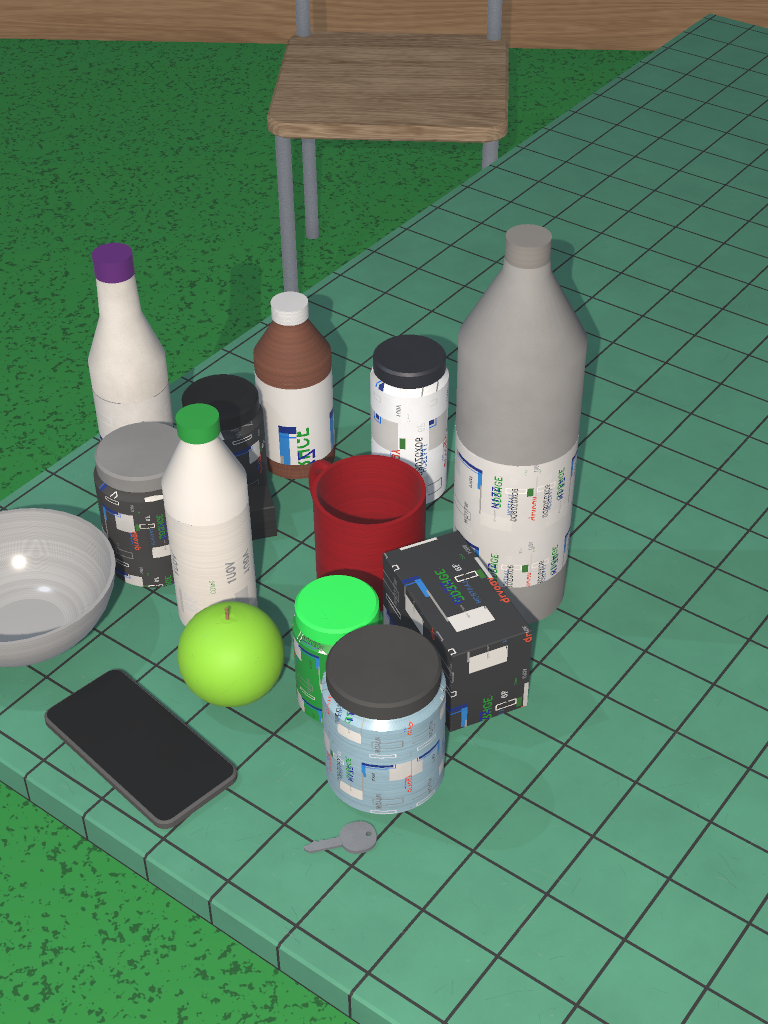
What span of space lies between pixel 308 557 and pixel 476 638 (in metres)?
0.223

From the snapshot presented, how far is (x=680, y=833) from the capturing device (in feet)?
3.317

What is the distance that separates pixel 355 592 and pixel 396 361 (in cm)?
22.4

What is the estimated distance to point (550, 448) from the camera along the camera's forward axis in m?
1.056

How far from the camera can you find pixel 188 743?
106.3 centimetres

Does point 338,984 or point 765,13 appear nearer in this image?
point 338,984

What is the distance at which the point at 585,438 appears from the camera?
1.338 m

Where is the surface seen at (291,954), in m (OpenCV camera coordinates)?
(-0.057, 0.273, 0.945)

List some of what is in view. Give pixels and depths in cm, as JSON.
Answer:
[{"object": "box", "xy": [461, 625], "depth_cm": 105.3}, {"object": "jar", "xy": [411, 407], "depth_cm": 119.5}]

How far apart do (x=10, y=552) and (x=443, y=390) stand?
0.360 m

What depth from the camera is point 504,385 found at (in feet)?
3.344

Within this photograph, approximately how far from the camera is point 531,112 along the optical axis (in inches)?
150.29

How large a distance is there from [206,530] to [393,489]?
17.5 cm

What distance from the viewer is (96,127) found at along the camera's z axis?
3.775 metres

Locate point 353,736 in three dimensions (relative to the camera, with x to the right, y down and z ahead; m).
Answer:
(-0.019, 0.143, 0.975)

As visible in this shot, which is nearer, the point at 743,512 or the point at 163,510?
the point at 163,510

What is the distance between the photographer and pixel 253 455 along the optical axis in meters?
1.234

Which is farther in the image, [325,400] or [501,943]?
[325,400]
